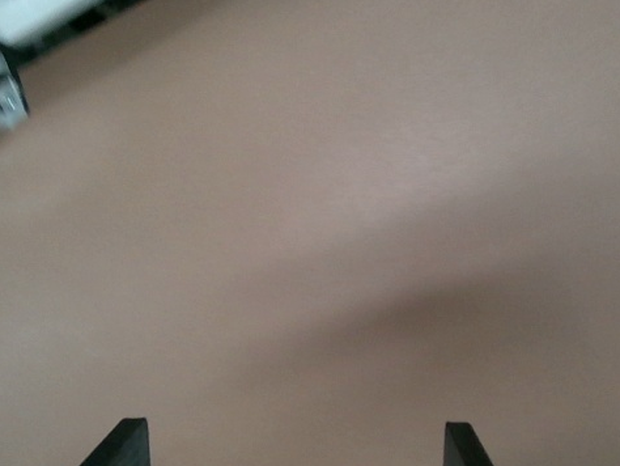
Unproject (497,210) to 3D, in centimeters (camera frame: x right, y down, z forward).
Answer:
(15.1, -1.8, 40.1)

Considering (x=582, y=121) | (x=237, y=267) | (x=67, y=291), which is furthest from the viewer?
(x=67, y=291)

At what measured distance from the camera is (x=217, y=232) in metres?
0.46

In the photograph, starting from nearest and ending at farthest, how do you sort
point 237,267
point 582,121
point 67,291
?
point 582,121 < point 237,267 < point 67,291

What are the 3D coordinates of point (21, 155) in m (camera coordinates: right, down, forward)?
(-0.276, -0.074, 0.499)

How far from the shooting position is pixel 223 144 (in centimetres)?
45.1

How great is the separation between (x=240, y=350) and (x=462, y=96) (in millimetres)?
292

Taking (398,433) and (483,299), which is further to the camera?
(398,433)

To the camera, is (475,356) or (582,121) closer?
(582,121)

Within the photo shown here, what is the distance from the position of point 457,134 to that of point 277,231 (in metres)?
0.17

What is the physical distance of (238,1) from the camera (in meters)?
0.44

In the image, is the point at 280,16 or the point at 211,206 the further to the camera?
the point at 211,206

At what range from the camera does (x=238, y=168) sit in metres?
0.45

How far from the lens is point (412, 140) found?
1.353ft

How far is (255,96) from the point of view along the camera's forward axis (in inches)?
17.34

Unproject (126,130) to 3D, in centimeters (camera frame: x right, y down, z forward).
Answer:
(-16.7, -9.3, 47.2)

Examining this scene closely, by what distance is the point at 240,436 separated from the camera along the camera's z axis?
47.2 centimetres

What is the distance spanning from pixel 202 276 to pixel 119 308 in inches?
3.62

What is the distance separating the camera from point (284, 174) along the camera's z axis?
44.0 cm

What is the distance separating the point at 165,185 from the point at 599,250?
37.2 cm

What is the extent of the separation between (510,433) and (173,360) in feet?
1.02

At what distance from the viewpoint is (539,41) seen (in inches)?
15.10

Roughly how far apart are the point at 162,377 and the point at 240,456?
105mm
